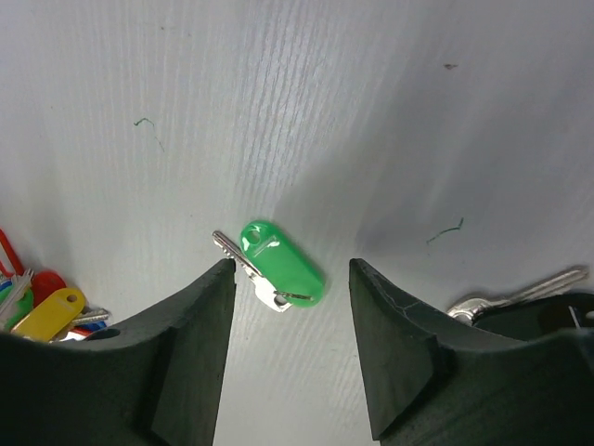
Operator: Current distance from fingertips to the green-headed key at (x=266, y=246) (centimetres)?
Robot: About 2.2 centimetres
